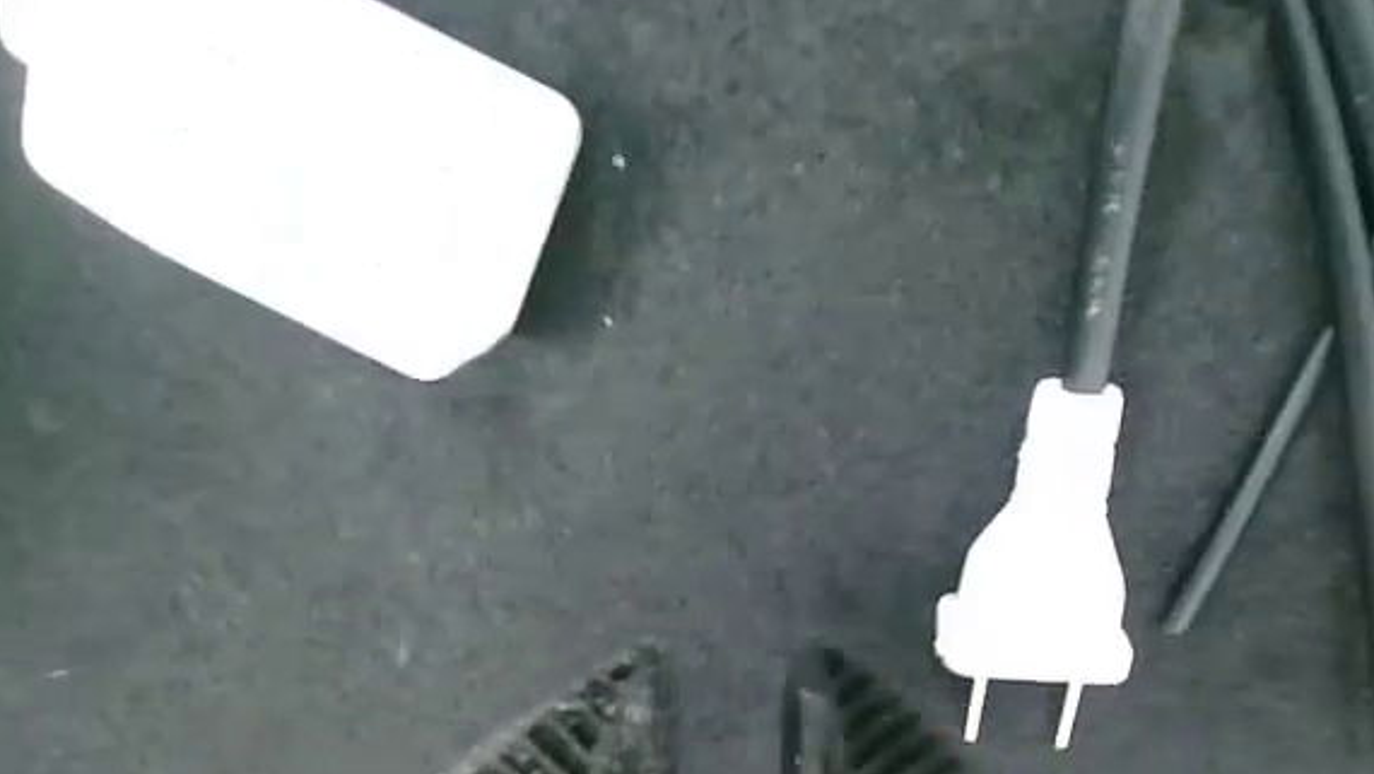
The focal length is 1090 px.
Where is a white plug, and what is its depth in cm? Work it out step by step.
Location: (1037, 606)
Edges: (965, 564), (1119, 564)
Size in the image = 1119 - 965 = 154 px
True size ~ 2.0 cm
Distance from the camera = focal length * true size / size in the image = 1090 * 2.0 / 154 = 14.2 cm
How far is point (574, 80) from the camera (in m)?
0.120
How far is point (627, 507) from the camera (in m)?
0.143
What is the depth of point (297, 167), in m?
0.108
